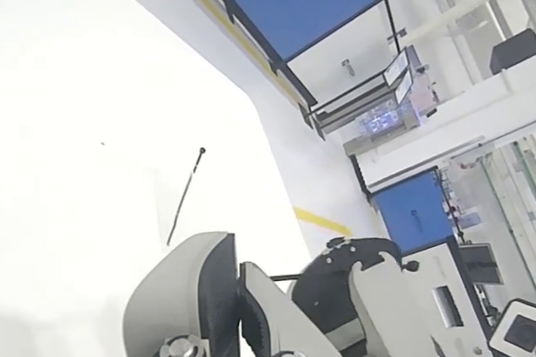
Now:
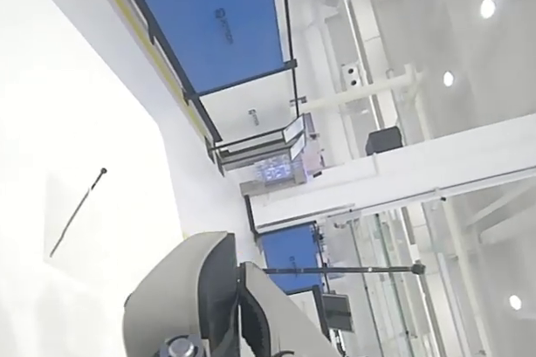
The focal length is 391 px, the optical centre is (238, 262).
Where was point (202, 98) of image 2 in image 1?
[291, 63]
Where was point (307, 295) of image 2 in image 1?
[440, 249]
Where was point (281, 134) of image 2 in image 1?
[382, 78]
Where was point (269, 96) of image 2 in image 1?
[362, 39]
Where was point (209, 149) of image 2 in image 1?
[306, 115]
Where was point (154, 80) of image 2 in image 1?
[239, 58]
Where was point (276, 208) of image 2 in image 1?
[387, 161]
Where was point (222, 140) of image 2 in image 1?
[317, 102]
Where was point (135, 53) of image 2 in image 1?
[217, 36]
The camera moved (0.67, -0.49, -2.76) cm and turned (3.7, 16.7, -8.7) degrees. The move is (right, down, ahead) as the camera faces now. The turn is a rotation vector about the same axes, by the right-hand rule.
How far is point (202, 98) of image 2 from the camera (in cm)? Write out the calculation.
Same point in image 1: (291, 63)
Lens distortion: small
Corrected for the turn = (291, 63) rotated by (-3.7, -16.7, 8.7) degrees = (204, 96)
Parallax in x = 204 - 202 = 2 px, too small to triangulate
Depth ≈ 299.6 cm
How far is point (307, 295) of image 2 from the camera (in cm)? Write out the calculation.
Same point in image 1: (440, 249)
Lens distortion: small
Corrected for the turn = (440, 249) rotated by (-3.7, -16.7, 8.7) degrees = (310, 294)
Parallax in x = 310 - 307 = 3 px, too small to triangulate
Depth ≈ 109.0 cm
